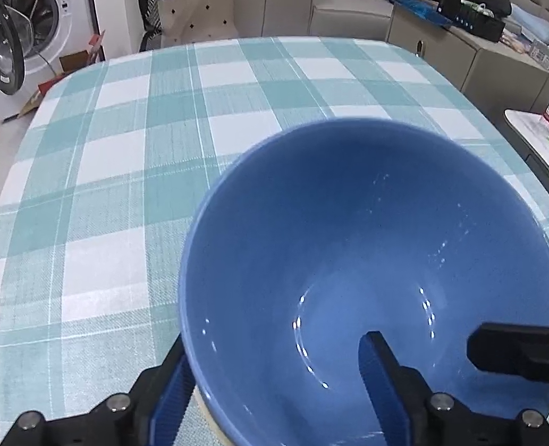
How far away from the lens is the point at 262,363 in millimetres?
133

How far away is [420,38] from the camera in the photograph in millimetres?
812

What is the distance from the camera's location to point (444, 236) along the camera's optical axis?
165mm

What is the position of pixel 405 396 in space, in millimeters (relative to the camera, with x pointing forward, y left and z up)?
(75, -36, -47)

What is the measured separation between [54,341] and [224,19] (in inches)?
76.30

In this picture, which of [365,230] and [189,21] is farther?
[189,21]

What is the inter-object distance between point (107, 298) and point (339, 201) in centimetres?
18.2

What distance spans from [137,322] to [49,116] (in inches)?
14.20

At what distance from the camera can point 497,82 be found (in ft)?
2.24

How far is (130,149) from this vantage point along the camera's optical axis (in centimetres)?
32.5

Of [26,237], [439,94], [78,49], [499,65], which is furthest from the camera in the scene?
[78,49]

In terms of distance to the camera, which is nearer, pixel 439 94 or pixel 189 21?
pixel 439 94

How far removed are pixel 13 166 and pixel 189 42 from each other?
61.97 inches

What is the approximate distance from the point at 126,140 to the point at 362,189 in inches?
11.03

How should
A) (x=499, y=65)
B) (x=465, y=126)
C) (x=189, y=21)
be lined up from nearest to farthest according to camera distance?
(x=465, y=126), (x=499, y=65), (x=189, y=21)

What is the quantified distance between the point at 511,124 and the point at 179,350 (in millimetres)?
875

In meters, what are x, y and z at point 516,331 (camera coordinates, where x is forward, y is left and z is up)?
(0.086, -0.085, -0.036)

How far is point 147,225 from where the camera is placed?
10.36 inches

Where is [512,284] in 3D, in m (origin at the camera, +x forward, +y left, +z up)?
(0.133, -0.122, -0.028)

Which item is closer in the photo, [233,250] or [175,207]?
[233,250]

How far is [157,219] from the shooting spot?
0.877ft

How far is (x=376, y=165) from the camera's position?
0.16 m

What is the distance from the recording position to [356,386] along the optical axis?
14.7 centimetres
